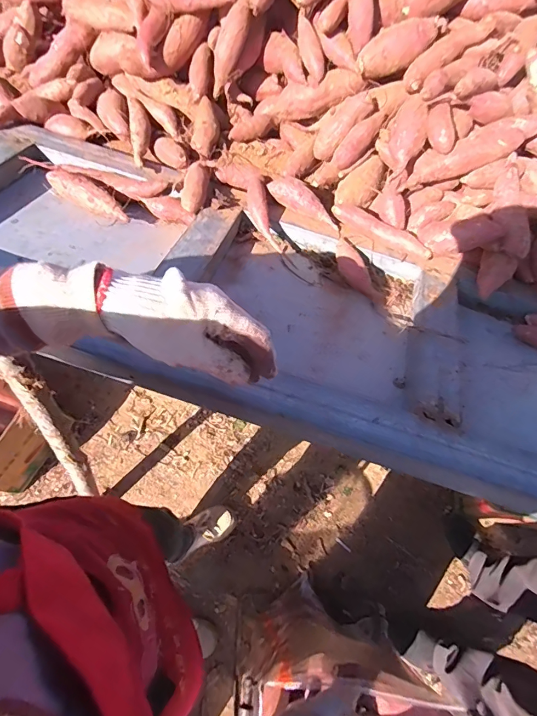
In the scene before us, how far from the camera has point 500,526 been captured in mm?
1228

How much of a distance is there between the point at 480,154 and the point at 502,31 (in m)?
0.222

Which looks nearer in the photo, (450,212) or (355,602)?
(450,212)

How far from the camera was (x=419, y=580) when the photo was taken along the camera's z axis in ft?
3.871

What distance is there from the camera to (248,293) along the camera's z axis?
575 mm

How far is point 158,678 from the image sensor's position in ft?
1.469

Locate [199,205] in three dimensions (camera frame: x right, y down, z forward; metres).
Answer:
(-0.103, -0.226, 0.608)

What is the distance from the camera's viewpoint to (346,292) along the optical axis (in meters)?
0.616

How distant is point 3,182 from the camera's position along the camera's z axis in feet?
1.959

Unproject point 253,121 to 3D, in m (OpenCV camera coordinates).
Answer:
(-0.027, -0.426, 0.738)

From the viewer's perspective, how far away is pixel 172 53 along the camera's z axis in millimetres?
700

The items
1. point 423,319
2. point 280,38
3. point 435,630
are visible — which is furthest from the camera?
point 435,630

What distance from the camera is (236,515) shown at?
1.250 meters

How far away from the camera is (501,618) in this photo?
3.767ft

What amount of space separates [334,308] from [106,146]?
0.484 metres

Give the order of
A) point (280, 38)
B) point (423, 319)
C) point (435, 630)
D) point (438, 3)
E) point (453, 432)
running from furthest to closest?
point (435, 630)
point (280, 38)
point (438, 3)
point (423, 319)
point (453, 432)

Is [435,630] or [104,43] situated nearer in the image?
[104,43]

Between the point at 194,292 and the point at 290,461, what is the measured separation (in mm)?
1092

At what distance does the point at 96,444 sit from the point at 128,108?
3.372 ft

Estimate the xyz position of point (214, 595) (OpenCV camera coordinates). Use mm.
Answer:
(-153, 670, 1155)

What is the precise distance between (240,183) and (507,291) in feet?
1.505

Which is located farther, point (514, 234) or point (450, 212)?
point (450, 212)

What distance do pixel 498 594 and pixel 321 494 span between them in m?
0.509
